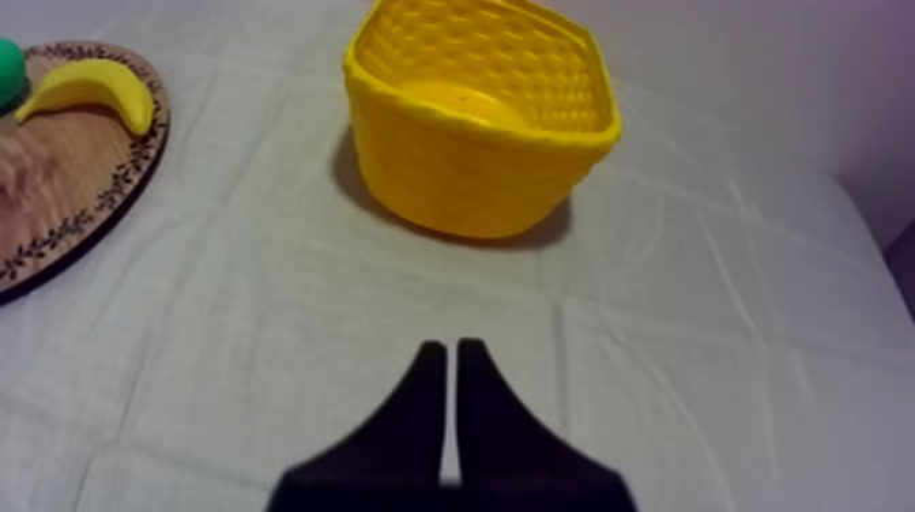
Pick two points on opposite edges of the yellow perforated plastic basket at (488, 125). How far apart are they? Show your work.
Real size ≈ 16.7 cm
Edges: (351, 119), (620, 119)
Size in pixels = 620 - 351 = 269 px
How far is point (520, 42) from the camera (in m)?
0.44
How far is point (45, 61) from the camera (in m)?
0.34
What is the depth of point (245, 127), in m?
0.37
